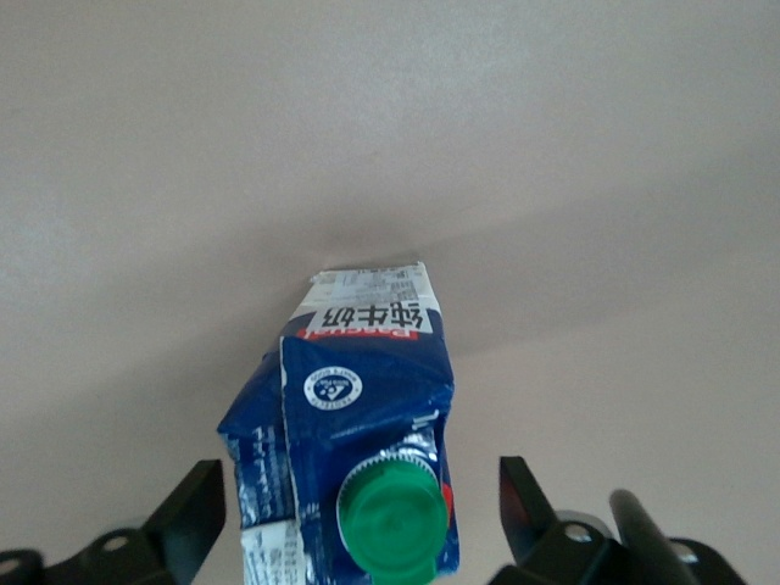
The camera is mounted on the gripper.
> Give the horizontal offset in the image from the fingertips to the green cap near (393,525). Use centimeters. Reply in plain English.
For the fingers to line up with the green cap near (393,525), the hand should shift 1.1cm to the right.
